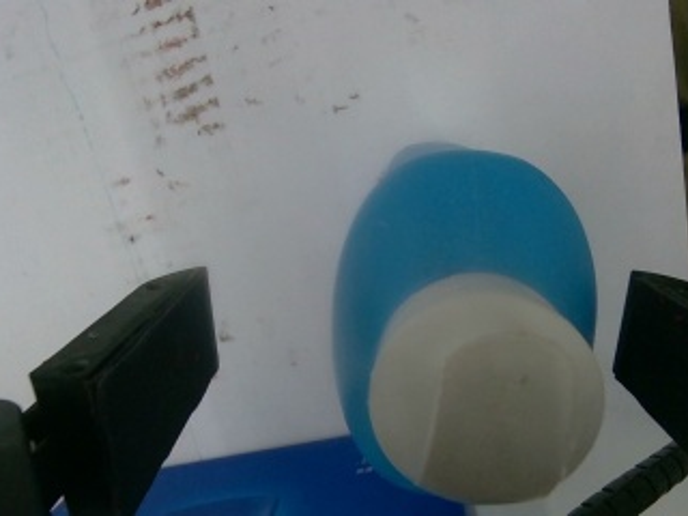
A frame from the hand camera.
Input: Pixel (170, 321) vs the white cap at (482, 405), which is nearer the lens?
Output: the white cap at (482, 405)
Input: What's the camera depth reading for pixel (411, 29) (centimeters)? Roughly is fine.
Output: 22 centimeters
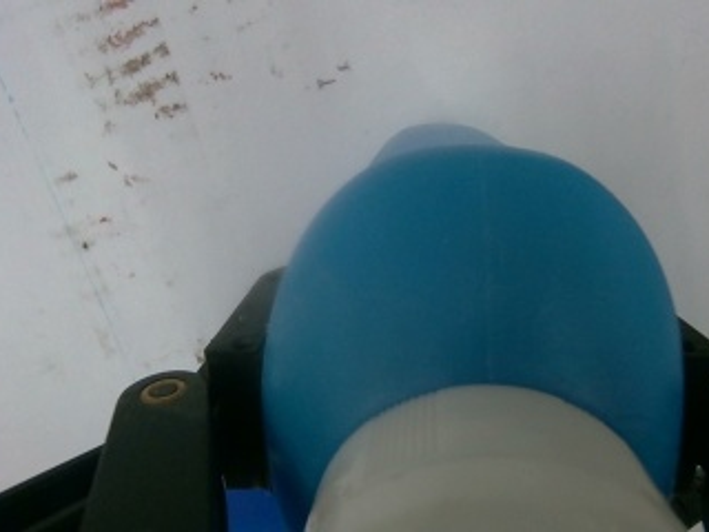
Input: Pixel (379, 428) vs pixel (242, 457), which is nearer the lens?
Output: pixel (379, 428)
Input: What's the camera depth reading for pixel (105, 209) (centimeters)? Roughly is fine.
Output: 23 centimeters
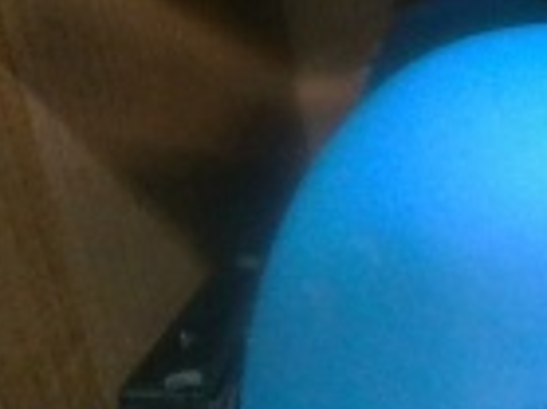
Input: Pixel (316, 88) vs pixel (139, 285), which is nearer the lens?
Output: pixel (139, 285)
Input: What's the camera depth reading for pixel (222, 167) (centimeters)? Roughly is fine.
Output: 15 centimeters
